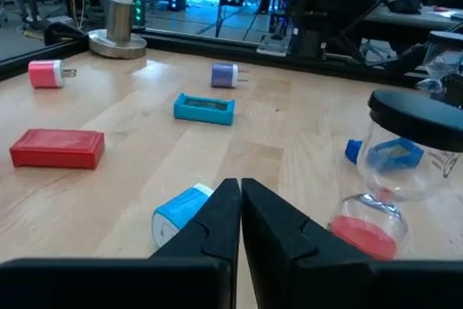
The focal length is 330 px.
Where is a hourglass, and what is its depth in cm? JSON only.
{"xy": [449, 45], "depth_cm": 35.5}
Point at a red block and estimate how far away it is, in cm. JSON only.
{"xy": [56, 148], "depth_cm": 23.8}
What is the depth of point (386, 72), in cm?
49.9
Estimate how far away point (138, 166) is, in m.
0.254
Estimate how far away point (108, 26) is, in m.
0.517
